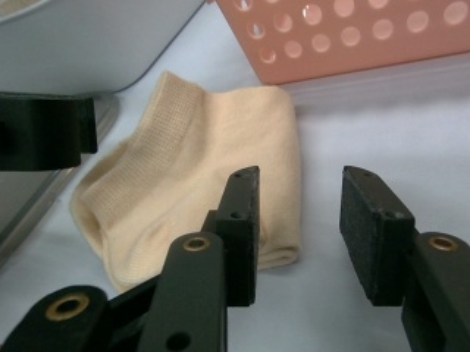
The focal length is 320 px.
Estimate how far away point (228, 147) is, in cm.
13.5
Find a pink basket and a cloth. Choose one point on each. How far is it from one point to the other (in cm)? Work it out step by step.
Pink basket: pixel (307, 40), depth ~ 16.0 cm
Cloth: pixel (206, 135), depth ~ 14.0 cm
Gap in the image plane ~ 6.9 cm
Depth gap = 16.0 - 14.0 = 2.0 cm
Total distance = sqrt(gap in the image plane**2 + depth gap**2) = sqrt(6.9**2 + 2.0**2) = 7.2 cm
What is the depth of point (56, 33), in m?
0.226
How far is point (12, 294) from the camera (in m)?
0.160
